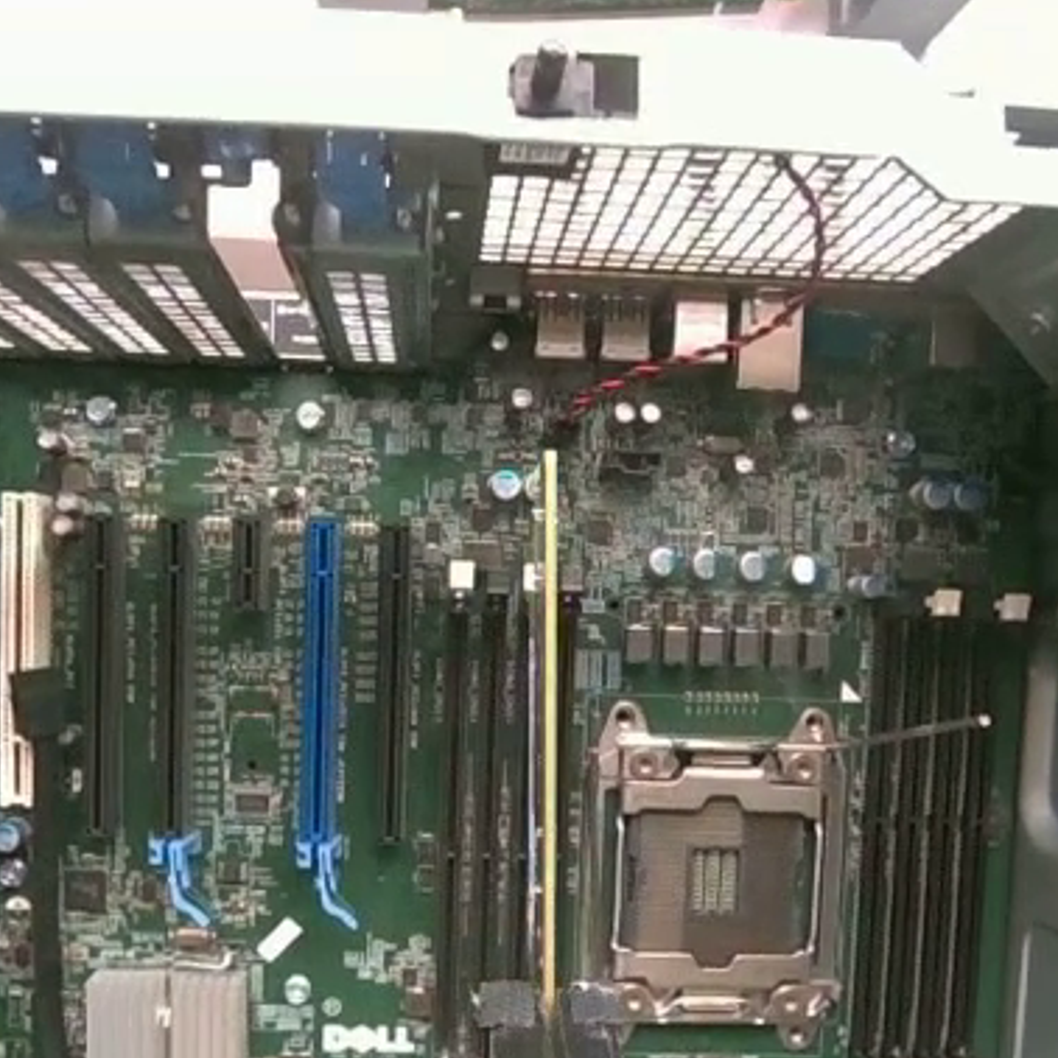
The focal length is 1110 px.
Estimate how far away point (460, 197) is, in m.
0.23
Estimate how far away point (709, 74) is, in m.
0.17
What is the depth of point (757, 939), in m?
0.33
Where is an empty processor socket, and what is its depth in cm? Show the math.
Pixel: (717, 871)
Edge pixels: (708, 1022), (718, 737)
Size in pixels = √((718 − 708)² + (1022 − 737)²) = 285 px
Actual size ≈ 8.5 cm
Depth = focal length × actual size ÷ size in pixels = 1110 × 8.5 ÷ 285 = 33.1 cm
